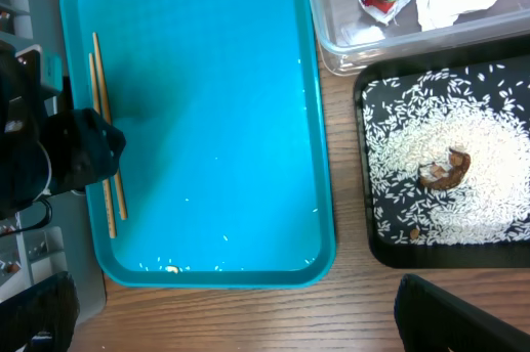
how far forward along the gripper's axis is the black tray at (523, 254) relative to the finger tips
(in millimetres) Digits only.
167
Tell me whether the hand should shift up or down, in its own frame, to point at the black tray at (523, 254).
down
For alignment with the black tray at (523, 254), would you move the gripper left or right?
right
